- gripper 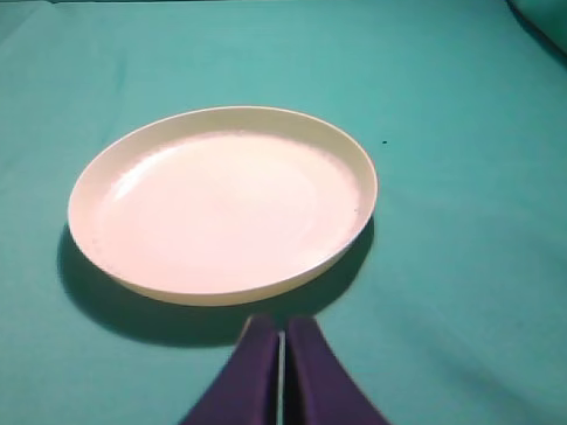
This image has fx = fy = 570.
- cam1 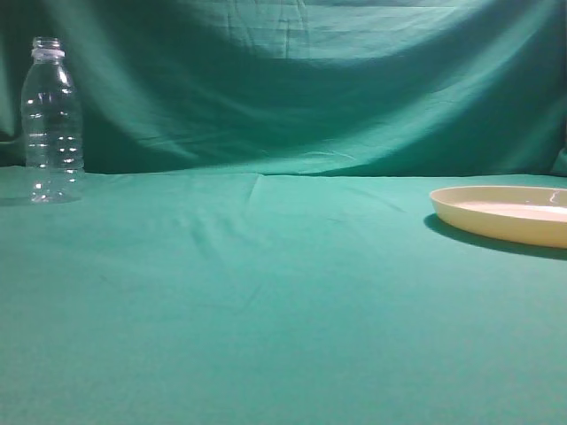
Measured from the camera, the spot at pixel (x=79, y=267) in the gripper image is 32.4 centimetres away.
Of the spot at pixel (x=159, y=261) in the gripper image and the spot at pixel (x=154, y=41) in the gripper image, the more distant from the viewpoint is the spot at pixel (x=154, y=41) in the gripper image.
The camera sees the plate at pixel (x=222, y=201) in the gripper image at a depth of 36.4 centimetres.
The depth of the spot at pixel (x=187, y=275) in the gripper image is 31.3 centimetres.
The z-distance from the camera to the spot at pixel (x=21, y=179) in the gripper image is 39.4 centimetres.
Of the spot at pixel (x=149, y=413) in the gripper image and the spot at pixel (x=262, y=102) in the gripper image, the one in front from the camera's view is the spot at pixel (x=149, y=413) in the gripper image.
